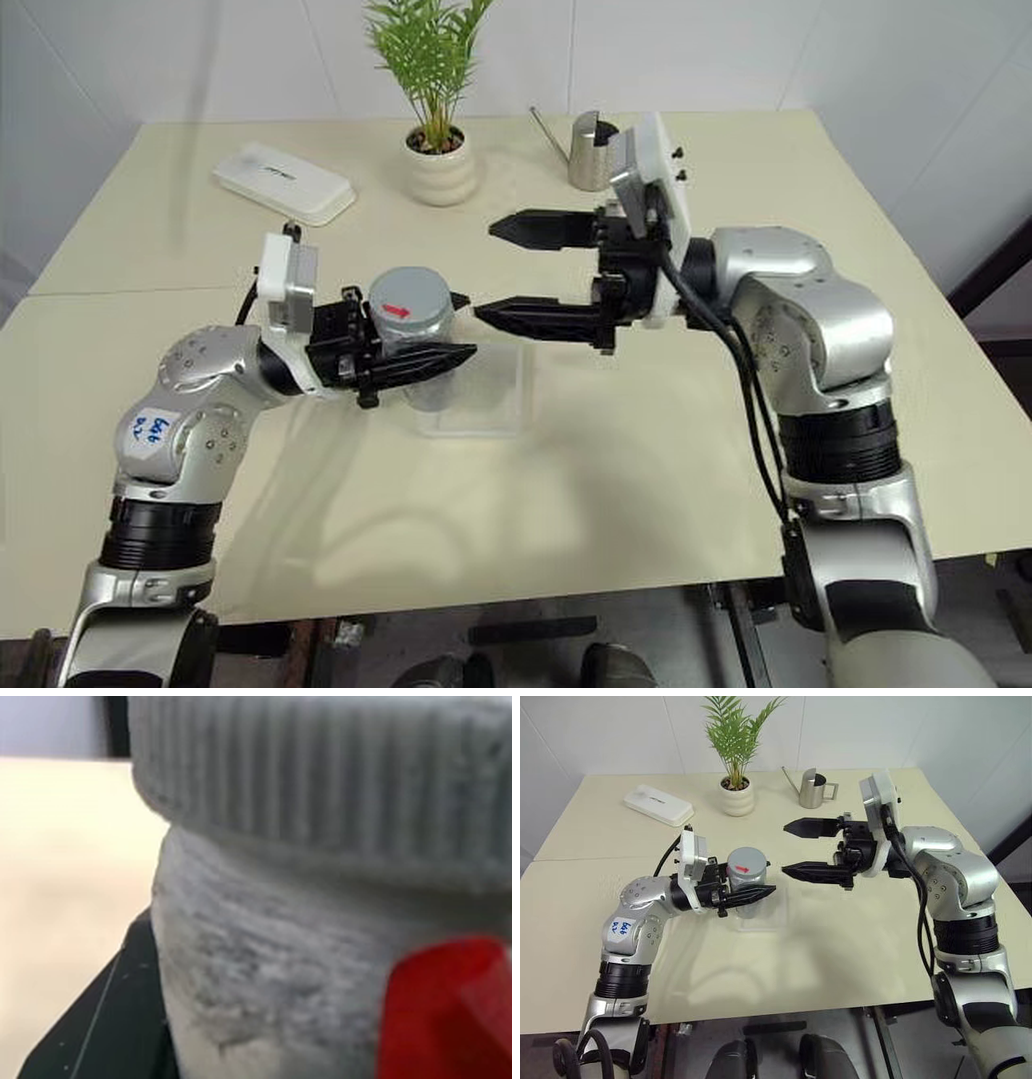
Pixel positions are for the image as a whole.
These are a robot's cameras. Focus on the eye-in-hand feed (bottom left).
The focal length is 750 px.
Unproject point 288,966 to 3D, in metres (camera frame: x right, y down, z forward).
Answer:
(0.003, 0.006, 0.058)

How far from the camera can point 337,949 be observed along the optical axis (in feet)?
0.19

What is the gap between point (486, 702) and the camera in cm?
5.2

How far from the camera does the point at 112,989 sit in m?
0.07

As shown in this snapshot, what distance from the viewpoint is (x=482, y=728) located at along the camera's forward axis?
5.2cm

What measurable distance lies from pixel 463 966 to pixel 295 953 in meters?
0.01

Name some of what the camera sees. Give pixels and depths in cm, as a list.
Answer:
- ribbed lid [492,740]: 5.2 cm

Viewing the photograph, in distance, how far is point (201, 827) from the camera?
0.192 feet

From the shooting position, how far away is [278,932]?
58 millimetres

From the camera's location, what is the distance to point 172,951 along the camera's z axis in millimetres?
62

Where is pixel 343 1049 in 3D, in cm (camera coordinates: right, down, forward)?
(0.7, 1.2, 5.7)

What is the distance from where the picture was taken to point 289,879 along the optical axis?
57 millimetres
